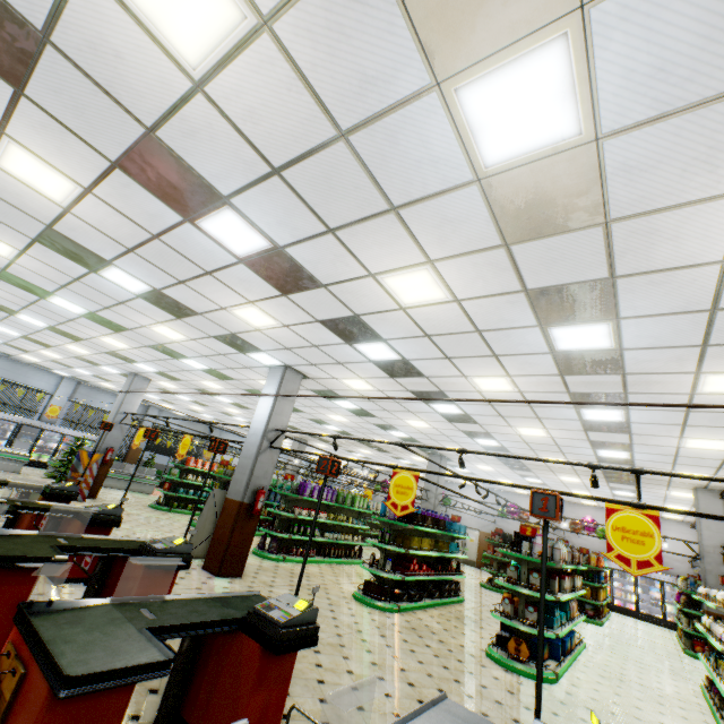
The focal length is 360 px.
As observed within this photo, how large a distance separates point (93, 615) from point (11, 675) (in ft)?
1.70

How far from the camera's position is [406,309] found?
5547mm

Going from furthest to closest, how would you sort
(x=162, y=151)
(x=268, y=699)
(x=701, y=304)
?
(x=701, y=304)
(x=162, y=151)
(x=268, y=699)

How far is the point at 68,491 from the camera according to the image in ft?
23.8

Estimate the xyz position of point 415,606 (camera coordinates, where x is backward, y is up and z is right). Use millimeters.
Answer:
(-9164, -6200, 1360)

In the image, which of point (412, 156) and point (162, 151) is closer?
point (412, 156)

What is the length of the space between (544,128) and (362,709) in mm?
6079

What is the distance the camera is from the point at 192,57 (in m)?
2.81

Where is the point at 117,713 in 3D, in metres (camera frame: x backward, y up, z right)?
(-2.17, -2.11, -1.47)

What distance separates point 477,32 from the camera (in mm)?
2275

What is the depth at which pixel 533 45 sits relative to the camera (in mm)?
2273

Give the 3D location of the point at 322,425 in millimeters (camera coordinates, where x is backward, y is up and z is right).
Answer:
(-16781, -2963, -1809)

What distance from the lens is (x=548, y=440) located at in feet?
34.4

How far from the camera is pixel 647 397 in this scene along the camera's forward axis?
6473mm

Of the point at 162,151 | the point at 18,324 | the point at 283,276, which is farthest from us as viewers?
the point at 18,324

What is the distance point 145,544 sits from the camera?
4.56 meters

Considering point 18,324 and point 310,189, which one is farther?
point 18,324

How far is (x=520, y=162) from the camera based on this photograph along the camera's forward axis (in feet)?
9.81

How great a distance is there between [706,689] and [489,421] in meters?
7.07

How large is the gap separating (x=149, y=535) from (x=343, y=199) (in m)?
10.8

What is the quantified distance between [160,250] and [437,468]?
14.5 metres

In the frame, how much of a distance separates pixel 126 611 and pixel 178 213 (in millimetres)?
4288
